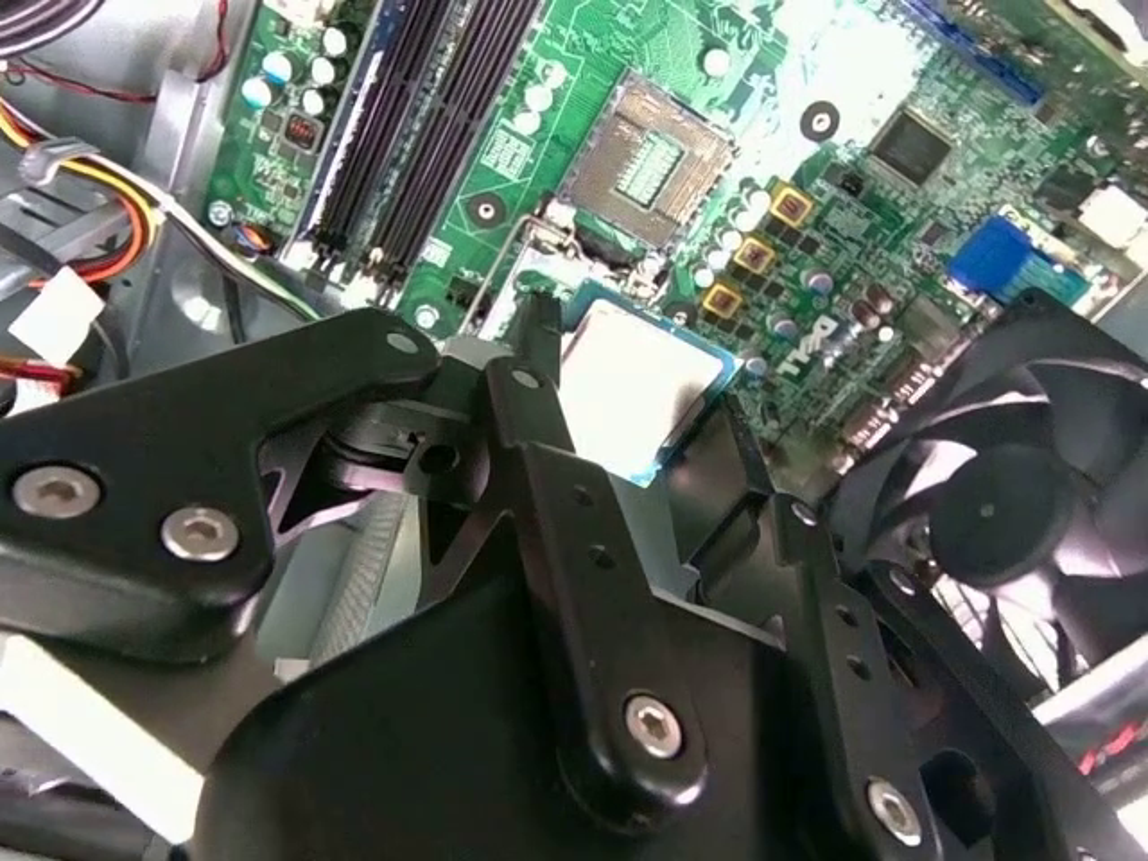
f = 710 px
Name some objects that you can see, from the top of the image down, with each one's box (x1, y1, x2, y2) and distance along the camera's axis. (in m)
- green motherboard: [212, 0, 1148, 495], 0.223 m
- multicolored wire bundle: [0, 99, 321, 321], 0.208 m
- black cooling fan: [829, 292, 1148, 698], 0.167 m

